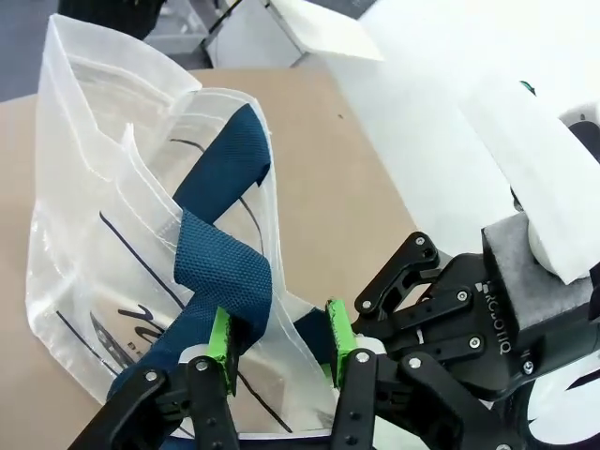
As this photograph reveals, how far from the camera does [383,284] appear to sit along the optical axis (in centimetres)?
18.0

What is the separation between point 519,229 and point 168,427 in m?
0.151

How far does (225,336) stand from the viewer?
0.116 meters

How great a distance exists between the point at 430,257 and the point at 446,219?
51.12 inches

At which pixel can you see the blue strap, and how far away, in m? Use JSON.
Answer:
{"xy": [225, 273], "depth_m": 0.115}

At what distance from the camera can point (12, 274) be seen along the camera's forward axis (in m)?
0.250

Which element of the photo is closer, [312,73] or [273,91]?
[273,91]

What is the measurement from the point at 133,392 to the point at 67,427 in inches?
10.66

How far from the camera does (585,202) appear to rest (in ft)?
0.217

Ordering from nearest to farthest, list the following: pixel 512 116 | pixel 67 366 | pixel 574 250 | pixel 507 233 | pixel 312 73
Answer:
pixel 574 250
pixel 512 116
pixel 507 233
pixel 67 366
pixel 312 73

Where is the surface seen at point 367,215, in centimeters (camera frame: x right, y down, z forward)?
(14.1, -3.1, 69.2)

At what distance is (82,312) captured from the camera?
27.7 centimetres

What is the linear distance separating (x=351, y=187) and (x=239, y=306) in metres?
0.589

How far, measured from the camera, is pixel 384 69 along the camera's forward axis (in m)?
1.293

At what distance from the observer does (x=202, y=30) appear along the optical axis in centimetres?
189.8

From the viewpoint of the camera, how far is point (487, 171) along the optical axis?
1.171 meters

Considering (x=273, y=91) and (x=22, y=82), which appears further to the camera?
(x=22, y=82)

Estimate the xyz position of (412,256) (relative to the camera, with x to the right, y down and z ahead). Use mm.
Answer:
(62, 15, 181)
